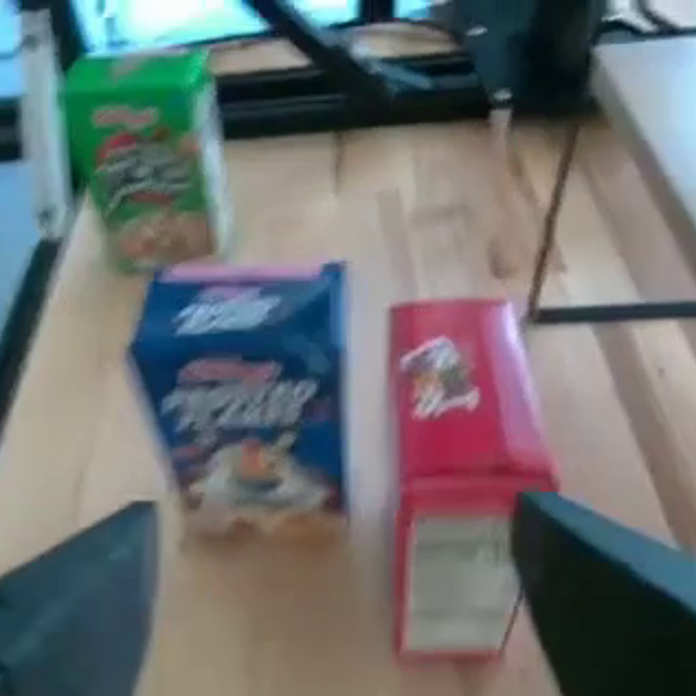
Which is the closer of the two, the red box @ x=462, y=475 or the blue box @ x=242, y=396? Return JSON.
Answer:
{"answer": "red box"}
What does the blue box @ x=242, y=396 measure across? In m, please. Round it. Return JSON.
Answer:
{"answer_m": 0.07}
Estimate how far the red box @ x=462, y=475 lies from the blue box @ x=242, y=396 in the physical scene. In m, please. Round it. Return JSON.
Answer:
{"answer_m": 0.09}
